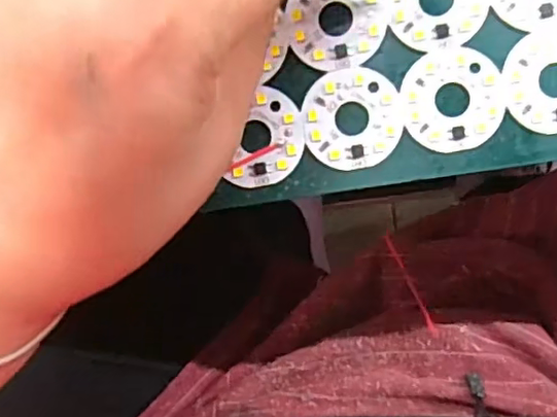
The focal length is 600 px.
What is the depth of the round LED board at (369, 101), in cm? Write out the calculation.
Edge pixels: (352, 67), (352, 171)
Physical size ≈ 3.2 cm
Size in the image = 171 - 67 = 104 px
Distance from the camera = focal length · physical size / size in the image = 600 · 3.2 / 104 = 18.5 cm
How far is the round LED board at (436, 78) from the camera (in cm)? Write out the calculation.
Edge pixels: (451, 47), (451, 153)
Physical size ≈ 3.2 cm
Size in the image = 153 - 47 = 106 px
Distance from the camera = focal length · physical size / size in the image = 600 · 3.2 / 106 = 18.1 cm
